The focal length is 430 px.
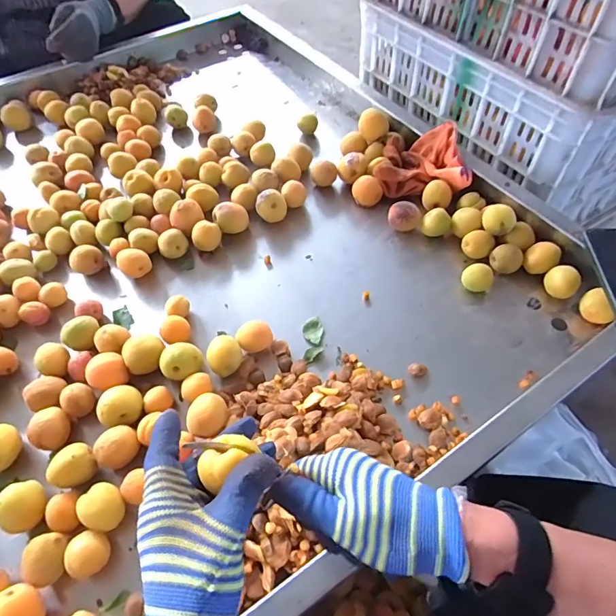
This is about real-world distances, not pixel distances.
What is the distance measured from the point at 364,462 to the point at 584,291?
1.375 feet

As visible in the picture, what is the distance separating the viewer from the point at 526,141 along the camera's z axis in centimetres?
65.0

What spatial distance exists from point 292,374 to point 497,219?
34.2 centimetres

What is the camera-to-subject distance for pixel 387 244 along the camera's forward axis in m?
0.638

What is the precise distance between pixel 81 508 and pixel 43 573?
5.8 centimetres

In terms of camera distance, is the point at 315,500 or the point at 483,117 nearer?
the point at 315,500

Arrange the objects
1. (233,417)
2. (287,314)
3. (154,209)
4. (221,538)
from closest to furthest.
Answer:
(221,538) → (233,417) → (287,314) → (154,209)

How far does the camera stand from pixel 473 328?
1.796 ft

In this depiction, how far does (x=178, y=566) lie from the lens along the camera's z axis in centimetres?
25.2

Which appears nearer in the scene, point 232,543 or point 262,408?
point 232,543

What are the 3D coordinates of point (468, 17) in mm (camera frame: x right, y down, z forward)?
(241, -438, 650)

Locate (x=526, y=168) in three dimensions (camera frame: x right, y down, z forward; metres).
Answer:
(0.340, -0.217, 0.671)

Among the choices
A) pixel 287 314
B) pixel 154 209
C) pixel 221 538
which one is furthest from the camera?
pixel 154 209

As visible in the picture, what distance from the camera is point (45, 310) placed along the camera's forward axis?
0.567 metres

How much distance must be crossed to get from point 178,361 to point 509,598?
0.370 meters

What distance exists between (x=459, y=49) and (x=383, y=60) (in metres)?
0.196

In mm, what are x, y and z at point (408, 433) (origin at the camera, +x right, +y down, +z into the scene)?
(111, 138, 476)

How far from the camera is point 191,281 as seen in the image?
610mm

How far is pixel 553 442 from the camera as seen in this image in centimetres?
68.6

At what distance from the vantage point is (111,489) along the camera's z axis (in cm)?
41.1

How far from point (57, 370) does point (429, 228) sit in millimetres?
516

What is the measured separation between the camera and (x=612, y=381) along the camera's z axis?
845 millimetres

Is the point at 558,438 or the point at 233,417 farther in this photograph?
the point at 558,438
